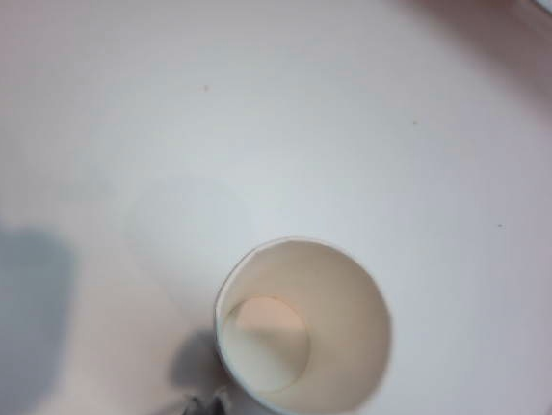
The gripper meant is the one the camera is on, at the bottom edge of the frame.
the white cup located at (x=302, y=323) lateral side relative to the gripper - right
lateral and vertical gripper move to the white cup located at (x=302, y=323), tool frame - 0.04 metres right; 0.11 metres down
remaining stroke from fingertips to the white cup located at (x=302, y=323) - 0.14 metres
